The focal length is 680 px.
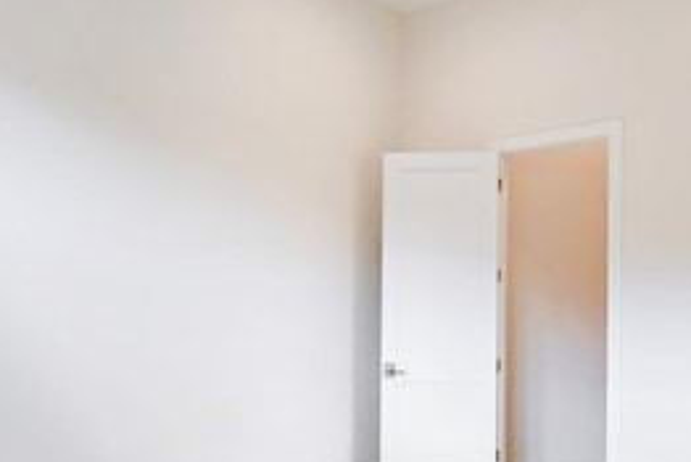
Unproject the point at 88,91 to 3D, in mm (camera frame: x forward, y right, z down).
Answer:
(3588, -1228, -645)

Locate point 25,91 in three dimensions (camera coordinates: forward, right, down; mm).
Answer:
(3381, -1435, -600)

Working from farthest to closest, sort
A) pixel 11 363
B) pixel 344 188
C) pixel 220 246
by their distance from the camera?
pixel 344 188 > pixel 220 246 > pixel 11 363

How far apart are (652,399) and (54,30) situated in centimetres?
365

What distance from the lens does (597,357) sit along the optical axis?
497 cm

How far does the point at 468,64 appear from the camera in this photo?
4906 mm

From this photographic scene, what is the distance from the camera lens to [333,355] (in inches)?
180

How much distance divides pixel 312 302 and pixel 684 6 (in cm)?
281

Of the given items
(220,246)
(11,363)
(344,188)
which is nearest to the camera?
(11,363)

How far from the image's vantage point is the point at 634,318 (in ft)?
12.4

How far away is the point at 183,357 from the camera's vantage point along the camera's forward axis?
12.4 feet

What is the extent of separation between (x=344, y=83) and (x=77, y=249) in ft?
7.27

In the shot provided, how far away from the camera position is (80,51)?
11.8 ft

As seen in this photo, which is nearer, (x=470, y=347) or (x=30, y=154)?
(x=30, y=154)

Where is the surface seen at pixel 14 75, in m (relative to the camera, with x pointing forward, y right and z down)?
(3.36, -1.46, -0.66)

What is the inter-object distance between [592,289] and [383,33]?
8.12 feet

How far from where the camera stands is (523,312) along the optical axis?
5.04 m

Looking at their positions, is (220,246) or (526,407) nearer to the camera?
(220,246)

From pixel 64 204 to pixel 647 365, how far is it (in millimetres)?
3208

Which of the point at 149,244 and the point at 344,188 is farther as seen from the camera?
the point at 344,188

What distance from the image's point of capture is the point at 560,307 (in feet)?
16.5

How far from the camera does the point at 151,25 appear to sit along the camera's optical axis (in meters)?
3.88

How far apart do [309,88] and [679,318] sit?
2710 millimetres
